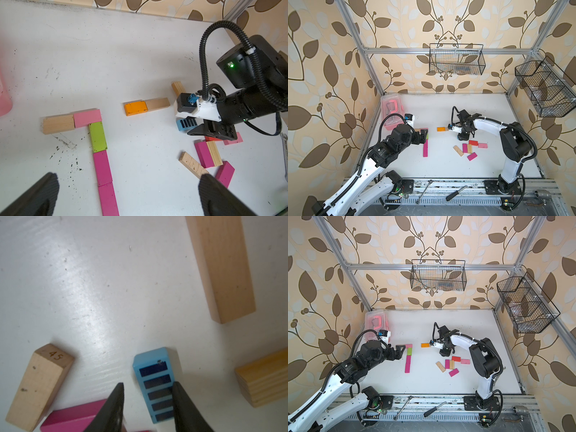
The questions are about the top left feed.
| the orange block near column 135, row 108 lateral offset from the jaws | 1.6 cm to the right |
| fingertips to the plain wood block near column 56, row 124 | 26.2 cm |
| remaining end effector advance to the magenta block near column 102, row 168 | 14.2 cm |
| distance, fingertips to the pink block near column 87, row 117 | 25.4 cm |
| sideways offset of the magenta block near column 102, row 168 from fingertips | 5.6 cm to the left |
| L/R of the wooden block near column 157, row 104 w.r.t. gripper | Right |
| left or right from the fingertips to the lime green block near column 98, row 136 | Left |
